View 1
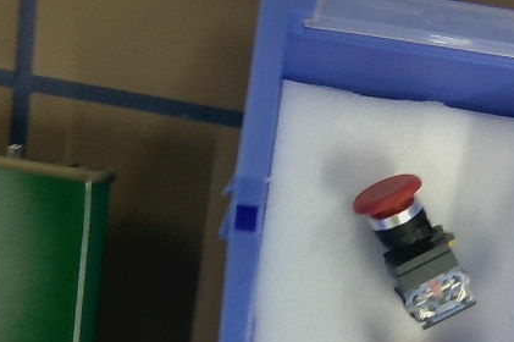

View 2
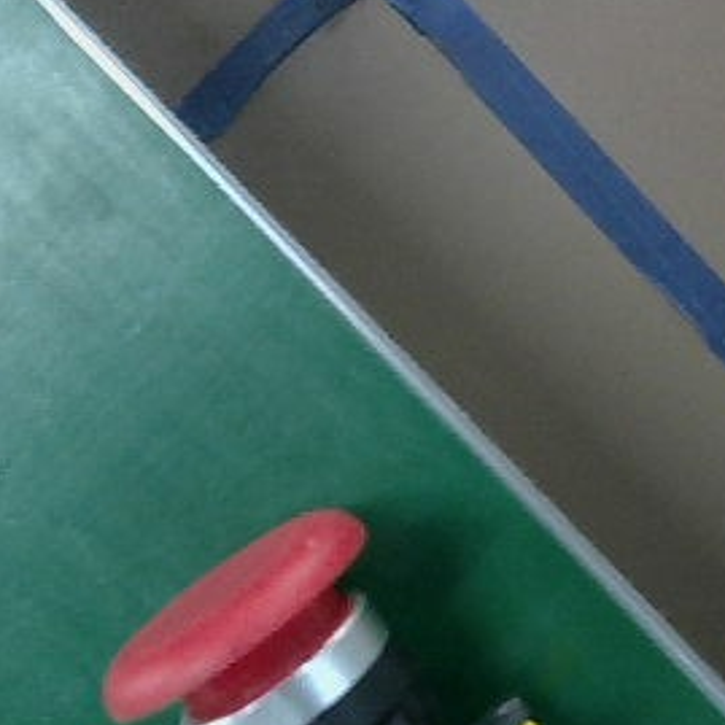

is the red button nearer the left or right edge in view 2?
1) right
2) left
2
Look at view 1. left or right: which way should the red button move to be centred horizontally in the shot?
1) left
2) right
1
